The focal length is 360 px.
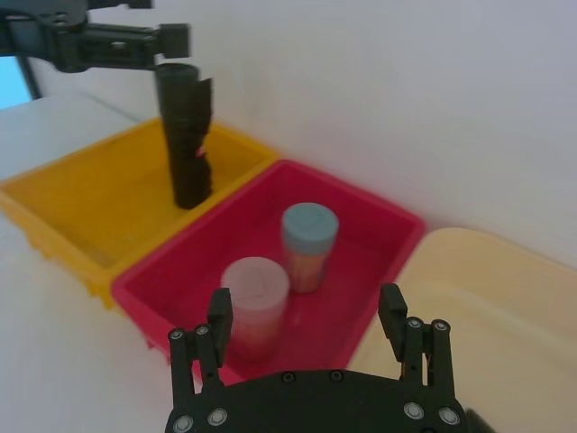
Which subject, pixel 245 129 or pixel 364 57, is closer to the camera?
pixel 364 57

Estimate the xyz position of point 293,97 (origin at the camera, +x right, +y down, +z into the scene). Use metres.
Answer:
(0.004, -0.135, 0.404)

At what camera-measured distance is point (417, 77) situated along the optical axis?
1.051 ft

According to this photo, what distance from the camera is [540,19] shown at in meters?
0.253

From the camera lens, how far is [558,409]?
0.306 meters

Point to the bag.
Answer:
[187, 135]

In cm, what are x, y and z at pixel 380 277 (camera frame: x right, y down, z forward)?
(9.9, 6.7, 39.2)

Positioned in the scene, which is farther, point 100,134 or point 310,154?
point 100,134

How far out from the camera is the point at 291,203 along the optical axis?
44.5cm

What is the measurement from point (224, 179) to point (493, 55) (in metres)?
0.328

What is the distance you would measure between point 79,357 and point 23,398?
44 millimetres

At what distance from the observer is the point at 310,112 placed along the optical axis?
403mm

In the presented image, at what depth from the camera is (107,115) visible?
591 mm

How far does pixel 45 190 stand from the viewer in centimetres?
38.5

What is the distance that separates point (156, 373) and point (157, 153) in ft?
0.953

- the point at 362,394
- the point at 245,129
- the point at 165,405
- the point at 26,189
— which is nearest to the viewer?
the point at 362,394

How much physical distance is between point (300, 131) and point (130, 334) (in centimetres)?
28.2

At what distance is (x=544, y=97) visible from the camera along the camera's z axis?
0.275 m
